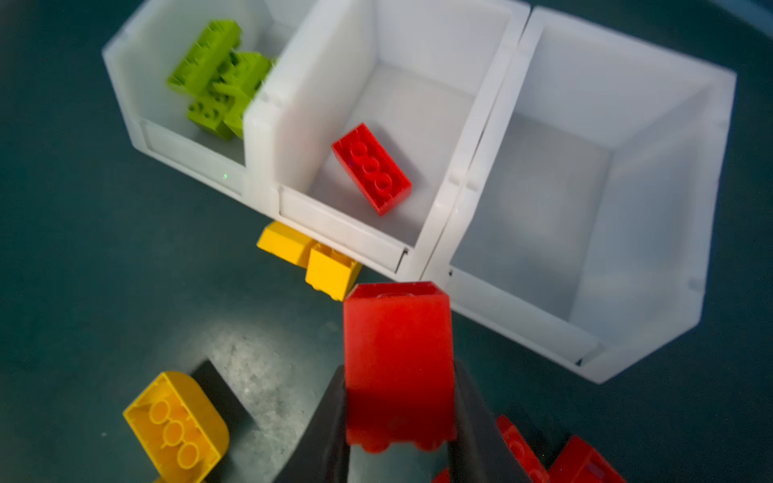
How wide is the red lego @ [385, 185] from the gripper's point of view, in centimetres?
Probably around 3.2 cm.
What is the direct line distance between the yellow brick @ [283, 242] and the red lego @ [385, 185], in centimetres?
I'd say 8.3 cm.
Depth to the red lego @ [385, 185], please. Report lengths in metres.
Maybe 0.208 m.
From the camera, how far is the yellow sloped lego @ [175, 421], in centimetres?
Its depth is about 17.3 cm.
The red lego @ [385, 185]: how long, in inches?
My estimate is 2.5 in.
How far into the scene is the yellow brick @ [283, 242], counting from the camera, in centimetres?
Close to 18.9 cm.
